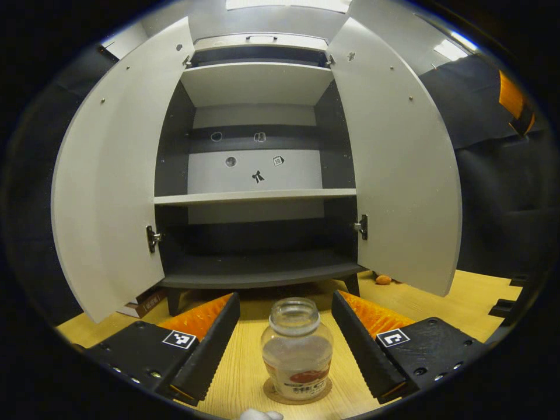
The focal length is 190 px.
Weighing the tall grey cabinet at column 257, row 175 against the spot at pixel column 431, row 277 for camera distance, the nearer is the spot at pixel column 431, row 277.
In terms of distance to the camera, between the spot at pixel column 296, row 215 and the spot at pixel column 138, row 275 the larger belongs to the spot at pixel column 296, row 215.
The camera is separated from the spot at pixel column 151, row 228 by 30.4 centimeters.
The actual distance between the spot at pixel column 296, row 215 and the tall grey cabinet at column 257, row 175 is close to 20.6 centimeters.
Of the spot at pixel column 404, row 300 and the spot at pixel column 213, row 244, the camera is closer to the spot at pixel column 404, row 300.
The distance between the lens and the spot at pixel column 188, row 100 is 47.5 centimeters.
